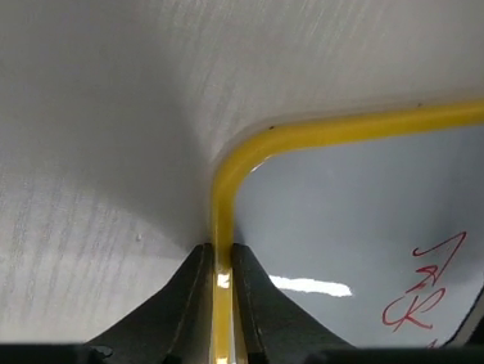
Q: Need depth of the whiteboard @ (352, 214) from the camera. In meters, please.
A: roughly 0.155 metres
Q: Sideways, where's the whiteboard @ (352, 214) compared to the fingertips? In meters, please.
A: right: 0.041 metres
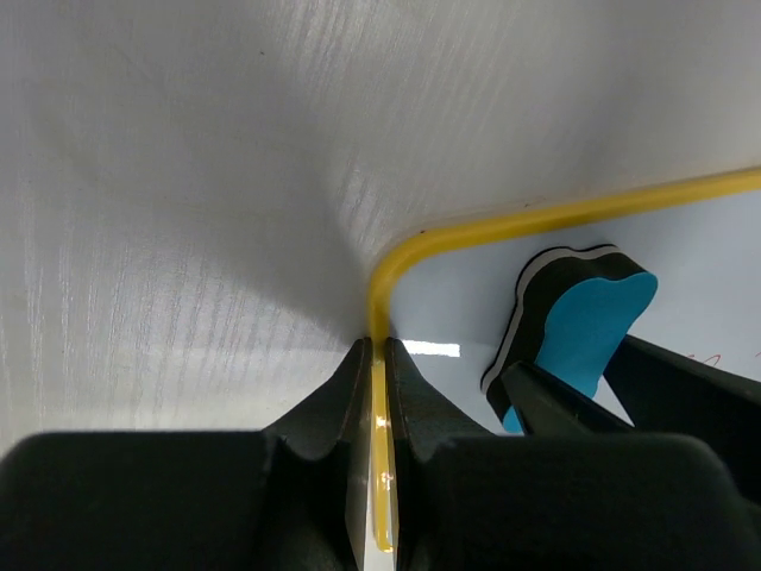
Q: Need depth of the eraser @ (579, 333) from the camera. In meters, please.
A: roughly 0.149 metres
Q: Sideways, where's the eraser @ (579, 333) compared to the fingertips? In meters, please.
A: right: 0.065 metres
